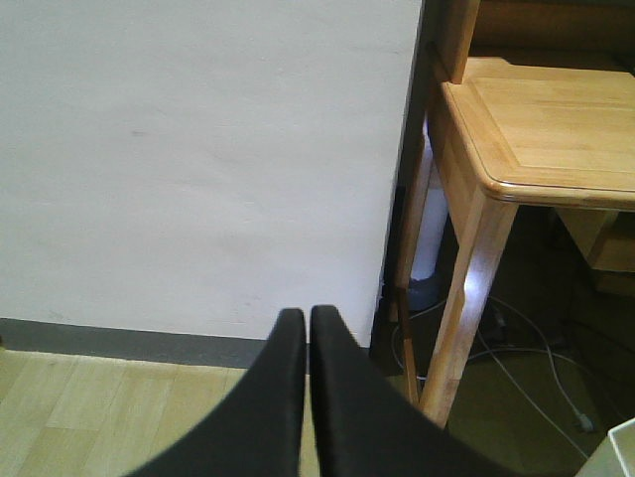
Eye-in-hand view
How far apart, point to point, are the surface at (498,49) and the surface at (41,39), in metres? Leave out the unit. 0.792
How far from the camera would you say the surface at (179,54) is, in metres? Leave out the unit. 0.775
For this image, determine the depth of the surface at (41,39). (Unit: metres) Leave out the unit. 0.778
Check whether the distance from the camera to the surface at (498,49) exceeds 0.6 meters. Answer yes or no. Yes
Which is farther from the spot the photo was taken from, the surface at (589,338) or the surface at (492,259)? surface at (589,338)
